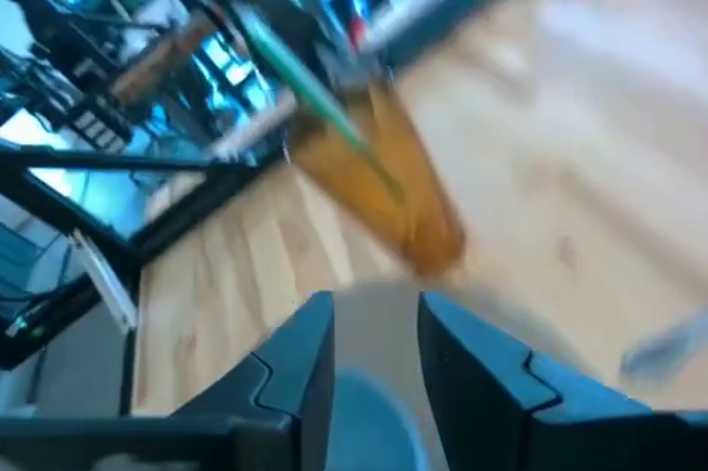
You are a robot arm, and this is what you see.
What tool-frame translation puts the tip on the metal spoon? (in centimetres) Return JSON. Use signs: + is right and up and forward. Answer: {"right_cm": 17.1, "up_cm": -11.0, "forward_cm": 13.9}
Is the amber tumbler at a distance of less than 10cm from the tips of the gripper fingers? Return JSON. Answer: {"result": false}
